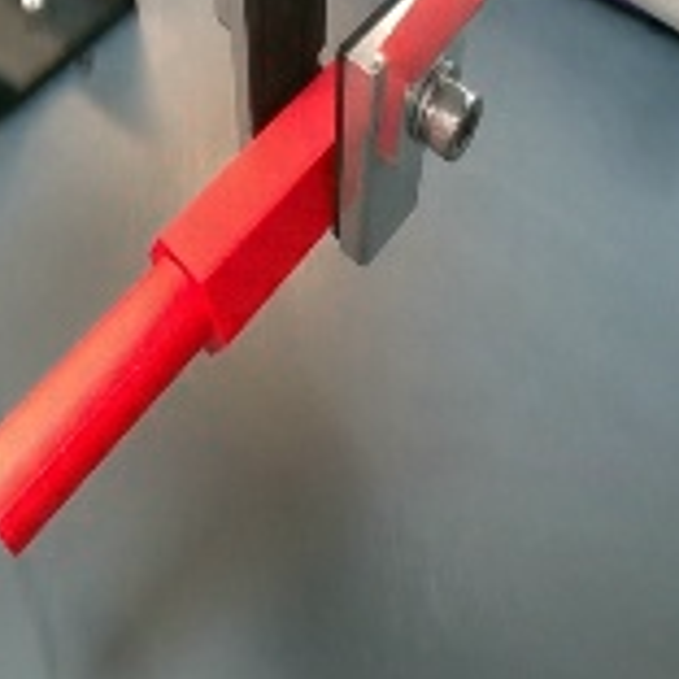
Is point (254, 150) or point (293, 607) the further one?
point (293, 607)

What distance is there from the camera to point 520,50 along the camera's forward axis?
26.8 centimetres

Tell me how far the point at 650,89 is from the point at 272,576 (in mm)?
199

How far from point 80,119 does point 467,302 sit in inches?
5.70

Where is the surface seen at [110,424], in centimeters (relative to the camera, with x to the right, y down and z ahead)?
(-4.2, 1.2, 12.3)

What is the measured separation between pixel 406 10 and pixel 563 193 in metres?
0.13

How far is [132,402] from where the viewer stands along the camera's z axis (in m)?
0.12

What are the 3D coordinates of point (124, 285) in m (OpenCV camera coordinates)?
(-0.067, -0.013, 0.207)

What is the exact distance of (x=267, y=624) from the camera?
0.541 feet

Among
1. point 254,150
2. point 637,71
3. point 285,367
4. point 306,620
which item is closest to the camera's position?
point 254,150

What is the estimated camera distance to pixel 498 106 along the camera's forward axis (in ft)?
0.83

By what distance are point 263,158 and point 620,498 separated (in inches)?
4.63

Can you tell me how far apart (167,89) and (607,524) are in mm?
183

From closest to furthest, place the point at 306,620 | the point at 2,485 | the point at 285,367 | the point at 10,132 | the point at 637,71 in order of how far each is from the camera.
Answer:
the point at 2,485 < the point at 306,620 < the point at 285,367 < the point at 10,132 < the point at 637,71

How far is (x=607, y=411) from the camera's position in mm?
198

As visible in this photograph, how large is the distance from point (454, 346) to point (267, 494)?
0.07m

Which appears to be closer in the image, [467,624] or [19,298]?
[467,624]

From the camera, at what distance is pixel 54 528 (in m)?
0.17

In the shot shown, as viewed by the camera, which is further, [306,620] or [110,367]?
[306,620]

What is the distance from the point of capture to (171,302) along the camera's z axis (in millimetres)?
128

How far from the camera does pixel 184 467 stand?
181mm

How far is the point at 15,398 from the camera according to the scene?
0.19 metres

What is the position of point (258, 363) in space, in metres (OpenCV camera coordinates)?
(-0.024, 0.005, 0.197)
